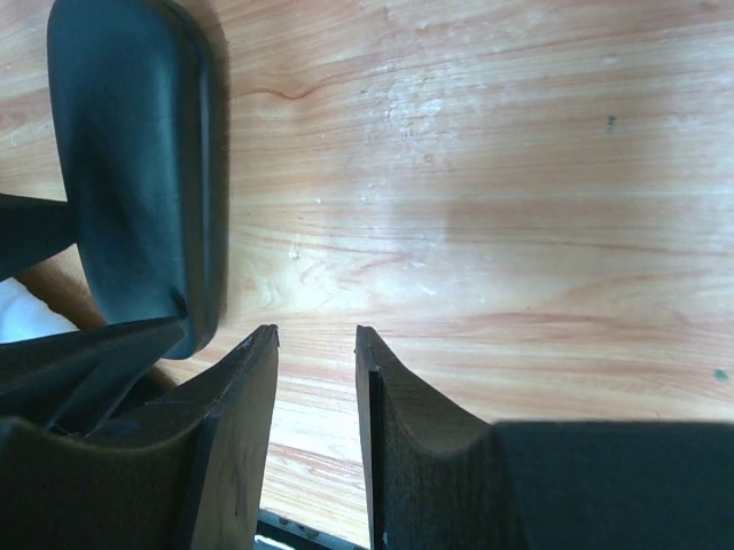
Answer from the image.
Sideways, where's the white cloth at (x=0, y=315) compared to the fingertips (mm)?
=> left 189 mm
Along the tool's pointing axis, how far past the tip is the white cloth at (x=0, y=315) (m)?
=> about 0.083 m
